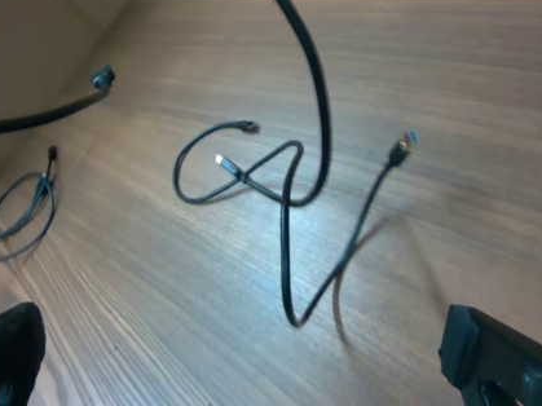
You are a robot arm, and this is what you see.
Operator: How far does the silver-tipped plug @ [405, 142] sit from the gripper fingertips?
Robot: Approx. 0.365 metres
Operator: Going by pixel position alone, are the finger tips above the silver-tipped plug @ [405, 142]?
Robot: No
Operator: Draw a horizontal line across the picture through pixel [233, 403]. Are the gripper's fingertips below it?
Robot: No
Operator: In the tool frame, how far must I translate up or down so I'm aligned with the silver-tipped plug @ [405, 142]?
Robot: 0.076 metres down
